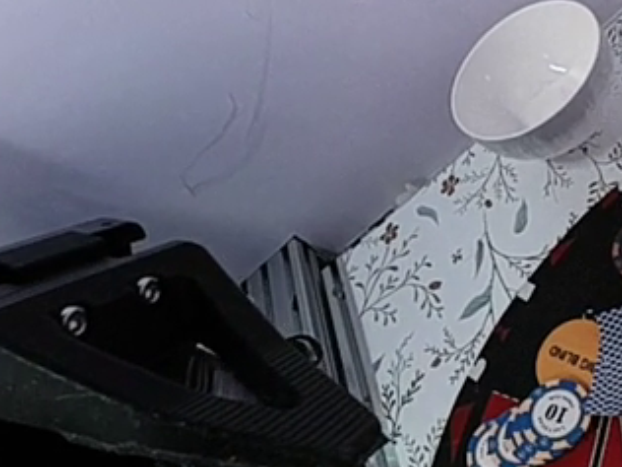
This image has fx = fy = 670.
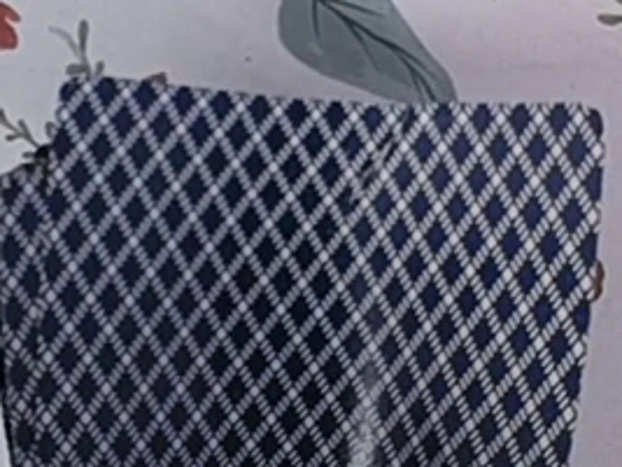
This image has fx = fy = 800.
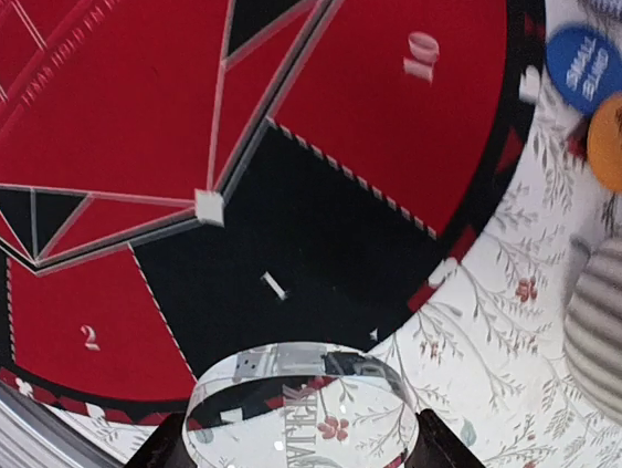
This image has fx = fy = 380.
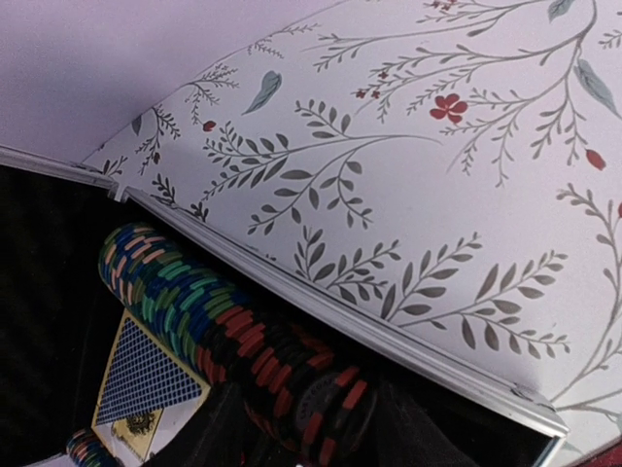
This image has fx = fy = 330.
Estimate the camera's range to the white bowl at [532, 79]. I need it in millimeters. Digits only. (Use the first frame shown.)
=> 450
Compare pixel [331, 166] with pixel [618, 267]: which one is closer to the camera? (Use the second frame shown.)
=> pixel [331, 166]
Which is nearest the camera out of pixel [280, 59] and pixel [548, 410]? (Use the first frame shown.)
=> pixel [548, 410]
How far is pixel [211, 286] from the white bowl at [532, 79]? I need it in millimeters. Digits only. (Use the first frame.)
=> 372
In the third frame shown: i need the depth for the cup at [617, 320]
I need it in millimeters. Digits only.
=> 126
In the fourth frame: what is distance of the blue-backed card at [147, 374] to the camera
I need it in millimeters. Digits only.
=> 133
